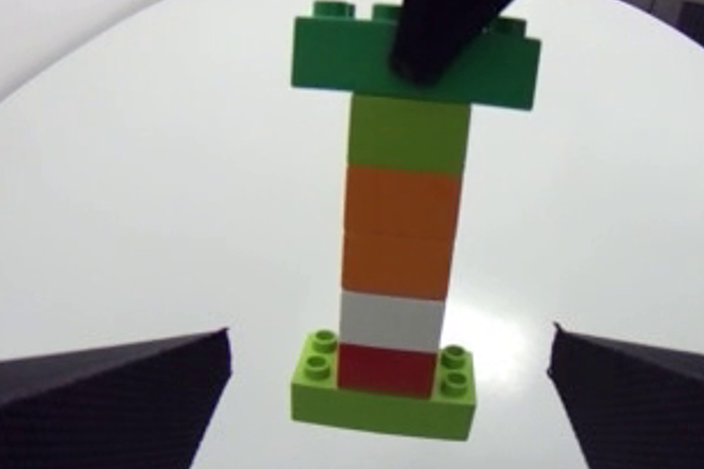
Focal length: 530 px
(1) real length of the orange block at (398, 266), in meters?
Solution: 0.030 meters.
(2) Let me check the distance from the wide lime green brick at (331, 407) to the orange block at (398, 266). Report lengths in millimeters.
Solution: 57 millimeters.
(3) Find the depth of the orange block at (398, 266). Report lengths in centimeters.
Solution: 14.5 centimeters.
